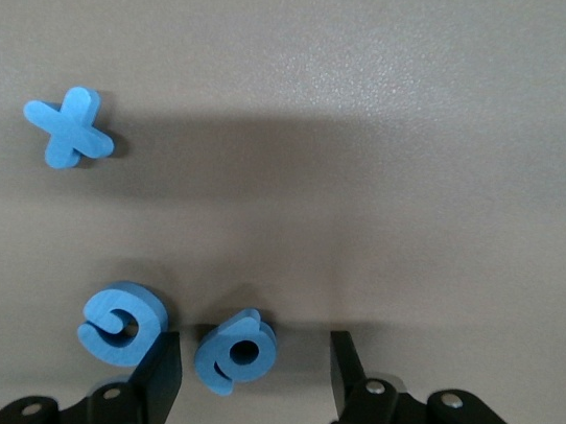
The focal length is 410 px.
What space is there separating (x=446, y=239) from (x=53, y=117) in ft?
0.472

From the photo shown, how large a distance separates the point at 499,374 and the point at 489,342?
1.5 cm

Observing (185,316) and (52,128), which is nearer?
(52,128)

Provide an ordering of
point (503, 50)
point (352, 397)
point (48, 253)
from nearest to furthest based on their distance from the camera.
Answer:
point (352, 397) → point (503, 50) → point (48, 253)

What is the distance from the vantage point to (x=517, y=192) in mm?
143

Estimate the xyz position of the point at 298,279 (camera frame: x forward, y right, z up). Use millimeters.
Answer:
(152, 6, -25)

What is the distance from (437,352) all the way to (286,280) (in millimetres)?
65

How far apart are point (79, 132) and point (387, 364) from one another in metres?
0.142

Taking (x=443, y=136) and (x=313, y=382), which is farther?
(x=313, y=382)

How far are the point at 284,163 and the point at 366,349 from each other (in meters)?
0.079

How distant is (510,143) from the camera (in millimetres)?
139

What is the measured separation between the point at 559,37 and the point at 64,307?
7.97 inches

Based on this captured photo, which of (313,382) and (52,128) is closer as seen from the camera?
(52,128)

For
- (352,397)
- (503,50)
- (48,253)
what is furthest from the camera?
(48,253)

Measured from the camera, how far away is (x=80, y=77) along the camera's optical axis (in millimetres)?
139

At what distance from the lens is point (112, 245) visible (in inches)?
5.98

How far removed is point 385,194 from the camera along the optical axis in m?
0.144

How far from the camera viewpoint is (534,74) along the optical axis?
13.4 centimetres

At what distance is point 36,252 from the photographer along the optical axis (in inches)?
6.04

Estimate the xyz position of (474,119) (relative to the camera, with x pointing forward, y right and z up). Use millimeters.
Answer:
(138, 66, 32)

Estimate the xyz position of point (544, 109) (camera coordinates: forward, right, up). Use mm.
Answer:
(136, 89, 35)

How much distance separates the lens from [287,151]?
0.142m

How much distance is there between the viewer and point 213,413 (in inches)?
6.55
